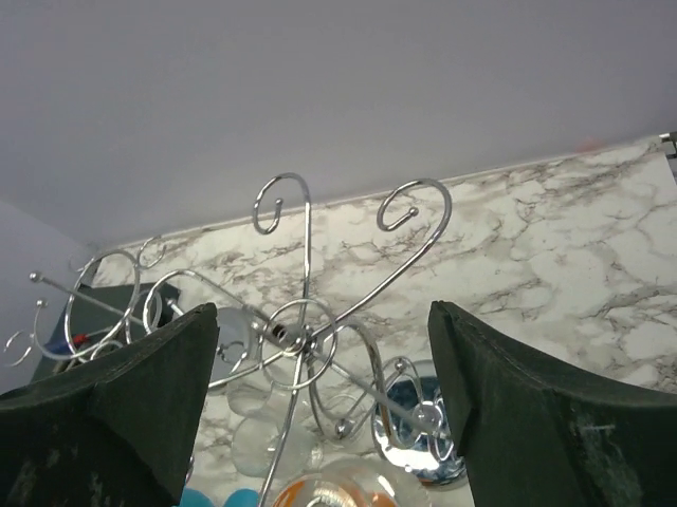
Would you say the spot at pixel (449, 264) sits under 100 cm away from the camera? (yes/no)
Yes

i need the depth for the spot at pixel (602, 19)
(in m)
Around 0.435 m

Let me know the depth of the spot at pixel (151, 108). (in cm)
Around 60.8 cm

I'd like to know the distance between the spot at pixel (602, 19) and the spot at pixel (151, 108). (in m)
Around 0.585 m

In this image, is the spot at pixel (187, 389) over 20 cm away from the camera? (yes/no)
No

